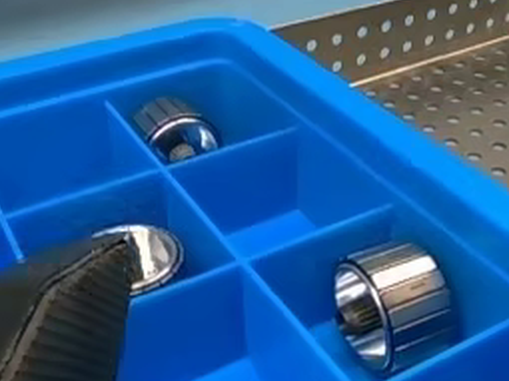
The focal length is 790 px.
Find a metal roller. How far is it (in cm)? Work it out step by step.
Location: (392, 300)
Endpoints: (340, 330), (444, 278)
Apparent size = √((444 − 340)² + (330 − 278)²) = 116 px
Actual size ≈ 3.1 cm
Depth = focal length × actual size / apparent size = 790 × 3.1 / 116 = 21.1 cm
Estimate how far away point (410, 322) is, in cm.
20.2
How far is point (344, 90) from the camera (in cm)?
25.8
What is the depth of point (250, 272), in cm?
20.5
